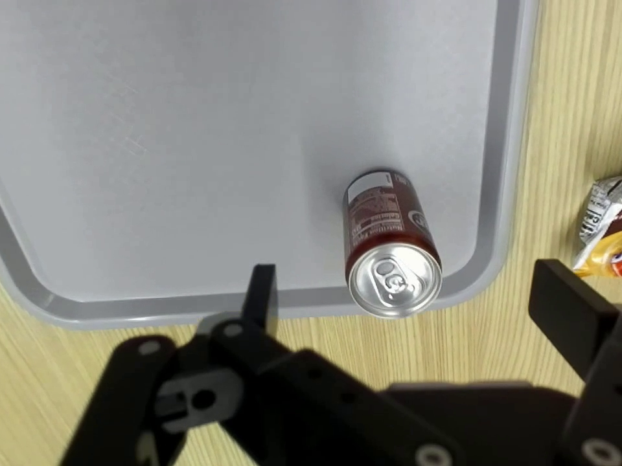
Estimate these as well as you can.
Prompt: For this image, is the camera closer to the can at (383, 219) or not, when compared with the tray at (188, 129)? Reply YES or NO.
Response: YES

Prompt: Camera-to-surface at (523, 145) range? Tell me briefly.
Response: Maybe 34.1 cm.

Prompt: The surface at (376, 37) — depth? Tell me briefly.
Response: Roughly 30.4 cm from the viewpoint.

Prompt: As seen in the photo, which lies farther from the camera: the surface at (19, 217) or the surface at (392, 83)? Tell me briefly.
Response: Probably the surface at (19, 217).

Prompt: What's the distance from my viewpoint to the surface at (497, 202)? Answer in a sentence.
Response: It's 34.7 cm away.

